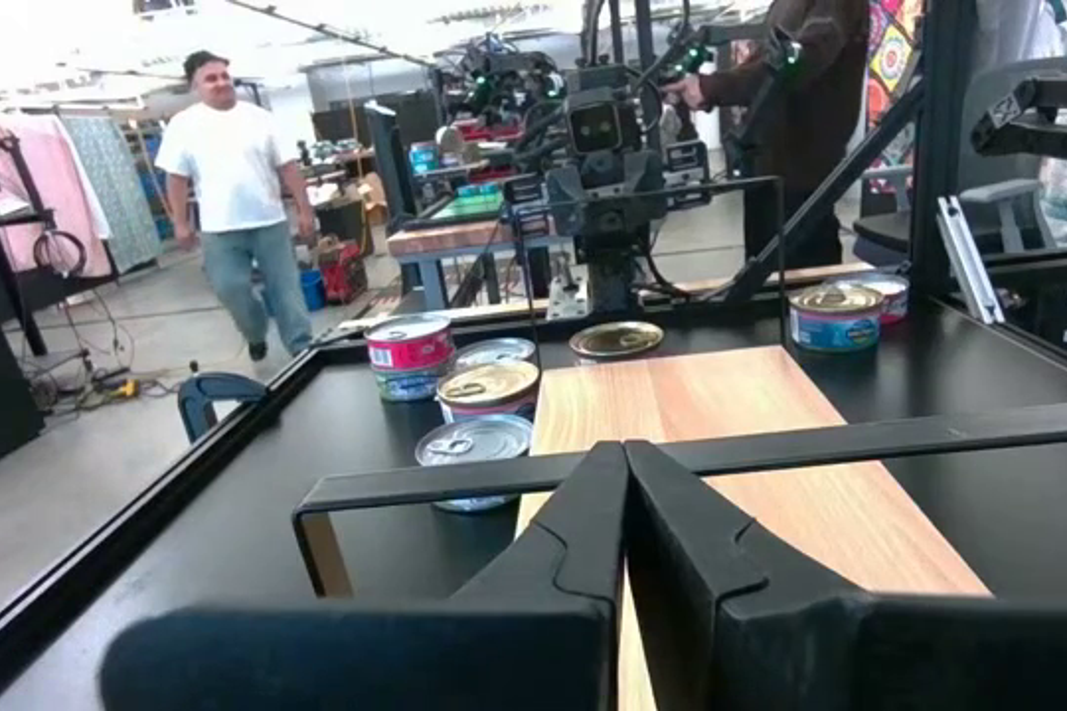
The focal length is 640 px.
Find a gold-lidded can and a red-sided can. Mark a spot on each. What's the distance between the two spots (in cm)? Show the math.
Gold-lidded can: pixel (611, 342), depth ~ 63.5 cm
Red-sided can: pixel (410, 342), depth ~ 62.3 cm
Offset in the image plane ~ 19.7 cm
Depth offset = 63.5 - 62.3 = 1.2 cm
Distance = sqrt(offset in the image plane**2 + depth offset**2) = sqrt(19.7**2 + 1.2**2) = 19.7 cm
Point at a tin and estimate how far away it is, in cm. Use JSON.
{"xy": [834, 309], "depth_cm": 61.4}
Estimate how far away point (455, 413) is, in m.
0.529
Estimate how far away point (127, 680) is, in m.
0.035
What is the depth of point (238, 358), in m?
3.690
